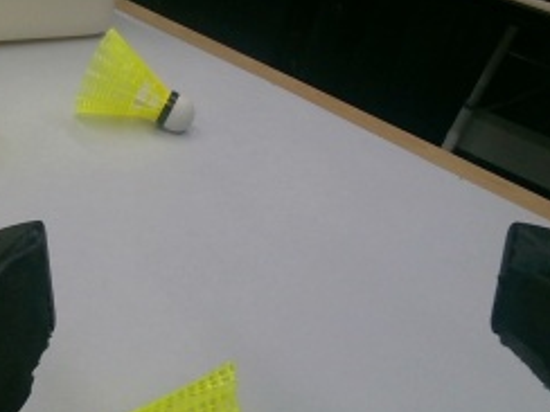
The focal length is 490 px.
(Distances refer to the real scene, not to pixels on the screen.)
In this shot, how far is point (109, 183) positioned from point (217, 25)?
1.429m

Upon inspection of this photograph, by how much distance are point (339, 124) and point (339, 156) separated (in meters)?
0.069

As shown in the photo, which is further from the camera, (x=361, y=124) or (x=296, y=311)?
(x=361, y=124)

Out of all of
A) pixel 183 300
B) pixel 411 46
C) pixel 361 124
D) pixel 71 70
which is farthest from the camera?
pixel 411 46

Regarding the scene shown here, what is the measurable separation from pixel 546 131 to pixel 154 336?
1.660 m

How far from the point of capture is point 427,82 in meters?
1.642

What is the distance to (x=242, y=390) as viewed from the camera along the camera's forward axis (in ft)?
0.646

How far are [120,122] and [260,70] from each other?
0.847 ft

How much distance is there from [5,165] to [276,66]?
1.439 metres

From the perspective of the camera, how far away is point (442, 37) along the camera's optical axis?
5.154 ft

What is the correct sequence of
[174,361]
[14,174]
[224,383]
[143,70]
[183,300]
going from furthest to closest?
[143,70] → [14,174] → [183,300] → [174,361] → [224,383]

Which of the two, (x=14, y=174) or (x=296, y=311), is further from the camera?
(x=14, y=174)

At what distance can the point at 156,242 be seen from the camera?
0.830ft

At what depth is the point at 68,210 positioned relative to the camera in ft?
0.831

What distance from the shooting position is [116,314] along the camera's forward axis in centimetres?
20.7

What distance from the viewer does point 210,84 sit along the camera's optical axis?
1.483 feet

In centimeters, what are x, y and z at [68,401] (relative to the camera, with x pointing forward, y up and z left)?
(17.0, -7.1, 7.5)

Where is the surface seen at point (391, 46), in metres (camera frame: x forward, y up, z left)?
(1.578, 0.502, -0.359)

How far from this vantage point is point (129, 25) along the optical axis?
528 mm

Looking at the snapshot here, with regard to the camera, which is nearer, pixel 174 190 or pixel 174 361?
pixel 174 361

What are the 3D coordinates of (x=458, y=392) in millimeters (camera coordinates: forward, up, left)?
(233, -86, -84)

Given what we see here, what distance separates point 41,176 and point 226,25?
143.2cm

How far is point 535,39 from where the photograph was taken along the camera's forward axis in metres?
1.492
